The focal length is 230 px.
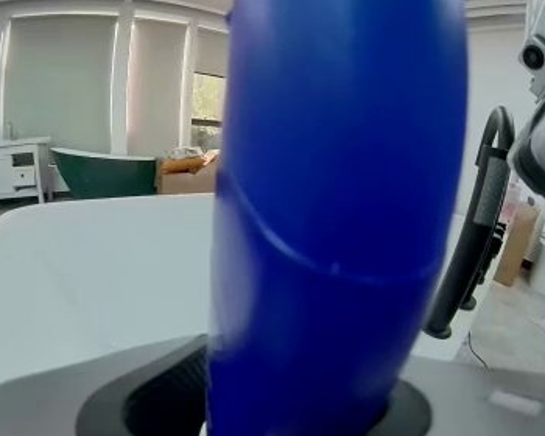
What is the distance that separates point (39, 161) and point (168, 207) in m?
2.72

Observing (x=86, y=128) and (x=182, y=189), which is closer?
(x=182, y=189)

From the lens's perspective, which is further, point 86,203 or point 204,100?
point 204,100

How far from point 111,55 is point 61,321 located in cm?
359.1

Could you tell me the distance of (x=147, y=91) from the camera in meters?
2.85

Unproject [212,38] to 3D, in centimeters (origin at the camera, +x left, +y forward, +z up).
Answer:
(90.4, 311.8, 286.5)

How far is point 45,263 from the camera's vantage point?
0.45 meters

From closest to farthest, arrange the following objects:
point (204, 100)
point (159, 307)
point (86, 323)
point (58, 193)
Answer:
point (86, 323) → point (159, 307) → point (58, 193) → point (204, 100)

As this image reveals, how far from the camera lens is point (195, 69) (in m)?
3.13

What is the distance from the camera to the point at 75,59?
2.14m

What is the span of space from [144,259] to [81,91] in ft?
10.73

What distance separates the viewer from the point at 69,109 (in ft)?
7.55

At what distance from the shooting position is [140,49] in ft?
8.58

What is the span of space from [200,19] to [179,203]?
3754 millimetres

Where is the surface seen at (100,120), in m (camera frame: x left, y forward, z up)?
(2.321, 2.595, 1.351)

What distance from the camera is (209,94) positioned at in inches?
136.30

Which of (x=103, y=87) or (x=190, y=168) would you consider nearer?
(x=190, y=168)

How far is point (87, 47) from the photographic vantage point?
2183 millimetres

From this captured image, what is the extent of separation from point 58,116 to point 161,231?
321.8 centimetres

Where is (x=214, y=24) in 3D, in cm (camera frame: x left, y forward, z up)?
(85.9, 298.7, 304.1)

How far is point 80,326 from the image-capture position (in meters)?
0.49

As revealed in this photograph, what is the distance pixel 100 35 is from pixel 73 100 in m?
0.99

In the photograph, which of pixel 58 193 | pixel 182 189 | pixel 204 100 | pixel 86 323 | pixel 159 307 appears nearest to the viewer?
pixel 86 323
